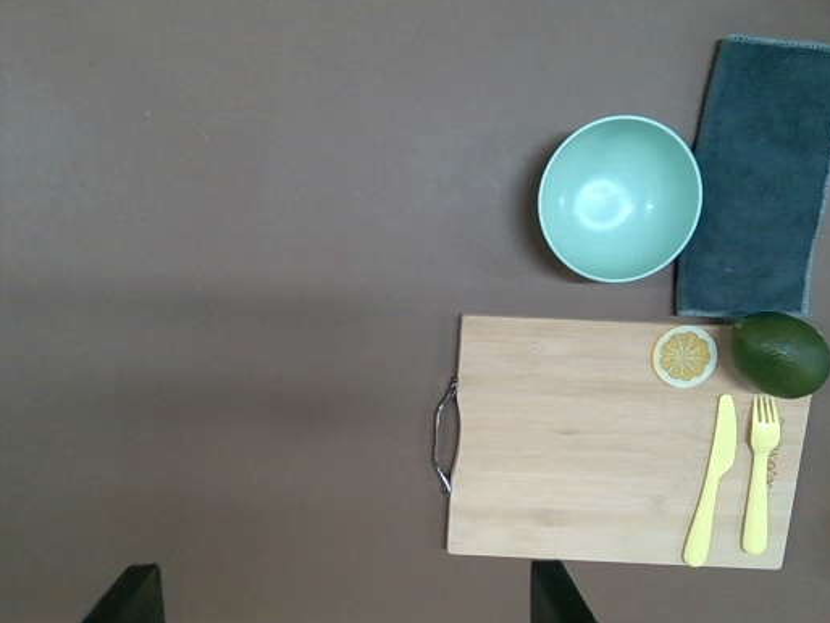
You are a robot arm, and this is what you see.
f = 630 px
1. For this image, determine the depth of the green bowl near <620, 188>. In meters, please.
0.549 m
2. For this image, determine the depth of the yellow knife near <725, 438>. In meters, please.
0.584 m
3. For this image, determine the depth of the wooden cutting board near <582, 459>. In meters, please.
0.592 m
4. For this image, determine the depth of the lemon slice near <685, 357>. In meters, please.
0.569 m
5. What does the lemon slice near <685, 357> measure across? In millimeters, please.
59 mm
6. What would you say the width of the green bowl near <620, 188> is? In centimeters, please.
13.1 cm
